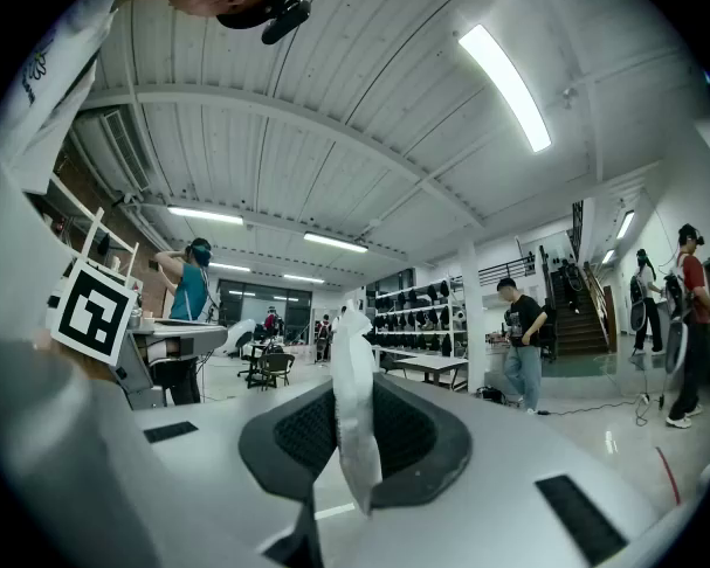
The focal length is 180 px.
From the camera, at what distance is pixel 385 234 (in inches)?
131.42

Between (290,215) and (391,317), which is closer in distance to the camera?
(290,215)

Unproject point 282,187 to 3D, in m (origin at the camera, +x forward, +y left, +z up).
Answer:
(2.192, 1.011, 1.342)

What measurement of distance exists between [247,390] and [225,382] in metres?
0.574

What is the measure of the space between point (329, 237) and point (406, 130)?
1898 millimetres

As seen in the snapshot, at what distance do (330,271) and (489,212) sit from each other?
167.87 inches

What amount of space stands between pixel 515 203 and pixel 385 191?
2.105 m

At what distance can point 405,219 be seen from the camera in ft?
9.340

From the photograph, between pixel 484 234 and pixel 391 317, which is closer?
pixel 484 234

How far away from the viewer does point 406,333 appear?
317.8 cm

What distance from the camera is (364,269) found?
17.221 ft

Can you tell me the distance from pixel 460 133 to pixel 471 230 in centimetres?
183.6

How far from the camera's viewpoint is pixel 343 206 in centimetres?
260.0

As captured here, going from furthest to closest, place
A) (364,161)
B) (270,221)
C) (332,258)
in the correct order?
(332,258)
(270,221)
(364,161)

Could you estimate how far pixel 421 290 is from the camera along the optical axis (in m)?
2.989

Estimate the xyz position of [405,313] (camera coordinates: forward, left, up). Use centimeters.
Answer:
(322.4, -94.8, -56.3)

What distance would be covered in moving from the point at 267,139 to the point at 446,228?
3089 millimetres

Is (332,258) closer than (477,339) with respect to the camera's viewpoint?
No

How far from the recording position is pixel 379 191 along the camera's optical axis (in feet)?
7.448

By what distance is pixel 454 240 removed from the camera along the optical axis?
9.919 feet

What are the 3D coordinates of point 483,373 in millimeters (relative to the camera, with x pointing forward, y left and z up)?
(2245, -2042, -1425)

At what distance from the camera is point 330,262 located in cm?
475.7

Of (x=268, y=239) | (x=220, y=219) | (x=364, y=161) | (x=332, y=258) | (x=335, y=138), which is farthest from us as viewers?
(x=332, y=258)
